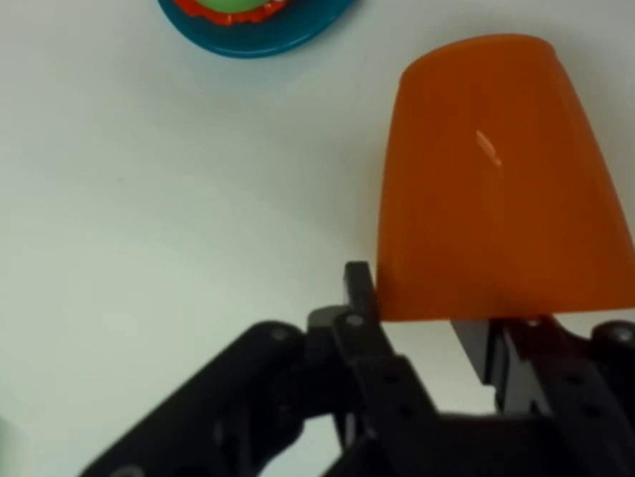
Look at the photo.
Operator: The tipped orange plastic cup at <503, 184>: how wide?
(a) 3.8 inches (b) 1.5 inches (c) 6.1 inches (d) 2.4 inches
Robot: d
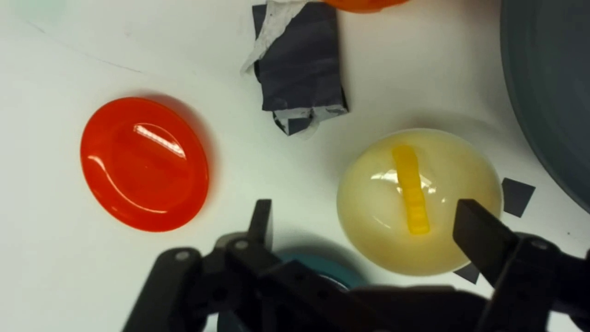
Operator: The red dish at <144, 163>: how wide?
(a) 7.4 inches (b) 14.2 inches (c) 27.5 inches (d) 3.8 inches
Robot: d
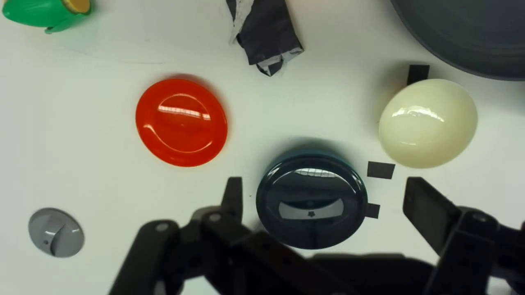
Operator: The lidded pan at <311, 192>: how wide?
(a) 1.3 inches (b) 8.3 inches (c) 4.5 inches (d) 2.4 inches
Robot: c
